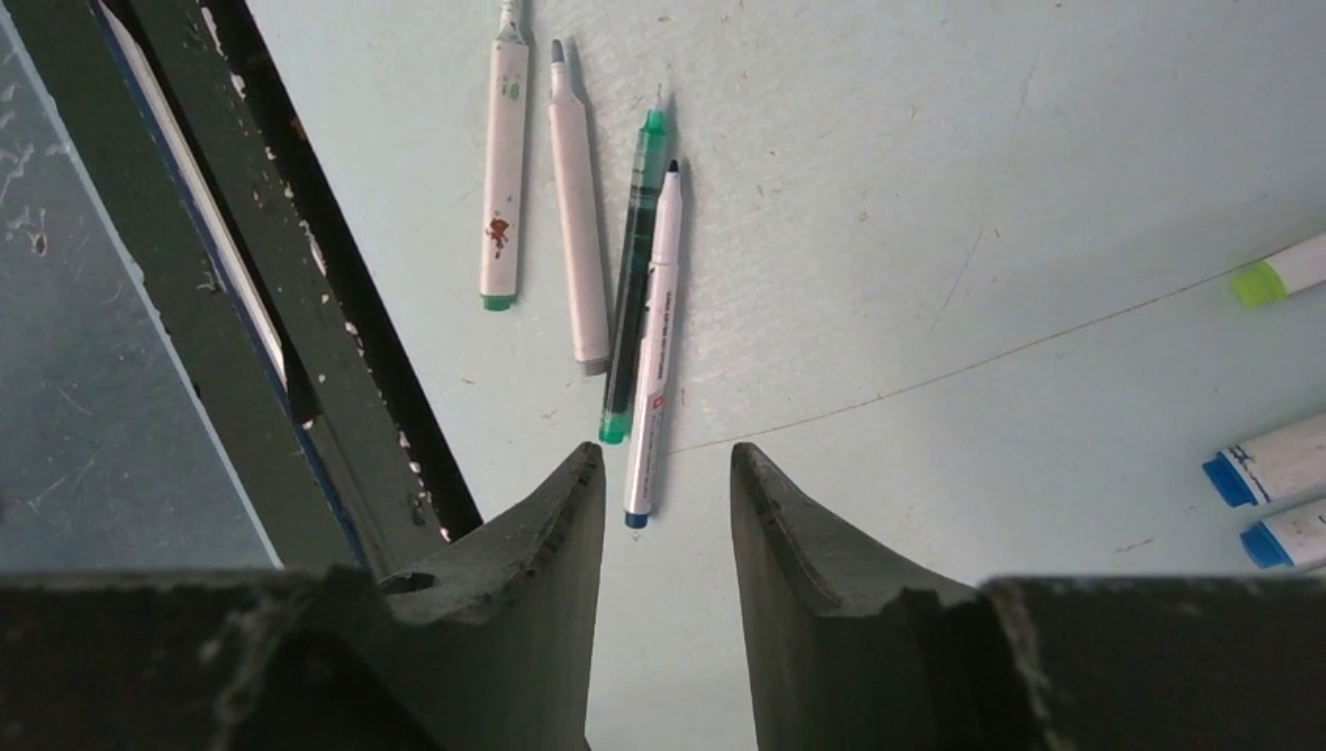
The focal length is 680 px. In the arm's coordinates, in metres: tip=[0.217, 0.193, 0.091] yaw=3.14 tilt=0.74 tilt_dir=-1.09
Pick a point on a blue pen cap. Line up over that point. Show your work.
Blue pen cap: pixel (1226, 481)
Where the gripper would land: (769, 372)
Error right in the image ≈ 0.125 m
Error up in the image ≈ -0.017 m
Image right, in the arm's axes = (cos(yaw), sin(yaw)) = (cos(3.14), sin(3.14)) = (-1.000, 0.002)
Image up, in the arm's axes = (-sin(yaw), cos(yaw)) = (-0.002, -1.000)
Move = error right × image right + error up × image up = 0.125 × (-1.000, 0.002) + (-0.017) × (-0.002, -1.000) = (-0.125, 0.017) m
New position = tip + move = (0.217, 0.193) + (-0.125, 0.017) = (0.092, 0.210) m
Distance to move = √((-0.125)² + 0.017²) = 0.126 m
Lined up before the move (within 0.02 m)? 0.126 ≥ 0.02, so no
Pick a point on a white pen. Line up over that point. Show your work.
White pen: pixel (660, 313)
Where the gripper would land: (769, 372)
Error right in the image ≈ -0.035 m
Error up in the image ≈ 0.020 m
Image right, in the arm's axes = (cos(yaw), sin(yaw)) = (cos(3.14), sin(3.14)) = (-1.000, 0.002)
Image up, in the arm's axes = (-sin(yaw), cos(yaw)) = (-0.002, -1.000)
Move = error right × image right + error up × image up = -0.035 × (-1.000, 0.002) + 0.020 × (-0.002, -1.000) = (0.035, -0.020) m
New position = tip + move = (0.217, 0.193) + (0.035, -0.020) = (0.252, 0.173) m
Distance to move = √(0.035² + (-0.020)²) = 0.040 m
Lined up before the move (within 0.02 m)? 0.040 ≥ 0.02, so no
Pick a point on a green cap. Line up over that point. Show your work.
Green cap: pixel (1259, 288)
Where the gripper would land: (769, 372)
Error right in the image ≈ 0.125 m
Error up in the image ≈ 0.032 m
Image right, in the arm's axes = (cos(yaw), sin(yaw)) = (cos(3.14), sin(3.14)) = (-1.000, 0.002)
Image up, in the arm's axes = (-sin(yaw), cos(yaw)) = (-0.002, -1.000)
Move = error right × image right + error up × image up = 0.125 × (-1.000, 0.002) + 0.032 × (-0.002, -1.000) = (-0.125, -0.032) m
New position = tip + move = (0.217, 0.193) + (-0.125, -0.032) = (0.092, 0.161) m
Distance to move = √((-0.125)² + (-0.032)²) = 0.129 m
Lined up before the move (within 0.02 m)? 0.129 ≥ 0.02, so no
